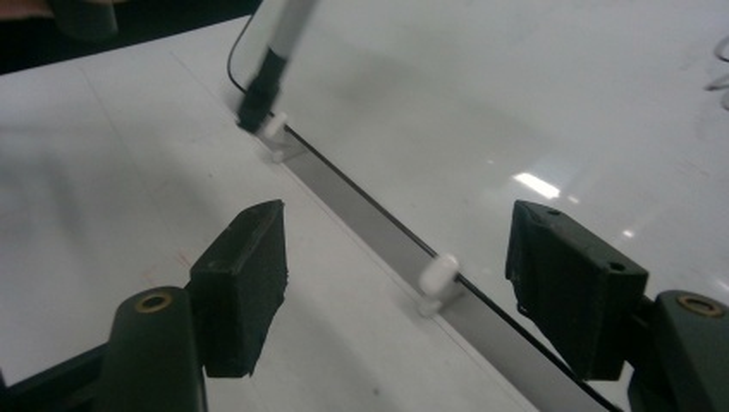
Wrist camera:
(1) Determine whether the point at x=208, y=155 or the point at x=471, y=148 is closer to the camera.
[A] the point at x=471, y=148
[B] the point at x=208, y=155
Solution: [A] the point at x=471, y=148
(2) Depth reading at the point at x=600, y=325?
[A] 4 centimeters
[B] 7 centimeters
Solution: [B] 7 centimeters
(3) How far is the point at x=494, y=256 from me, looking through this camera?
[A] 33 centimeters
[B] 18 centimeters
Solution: [B] 18 centimeters
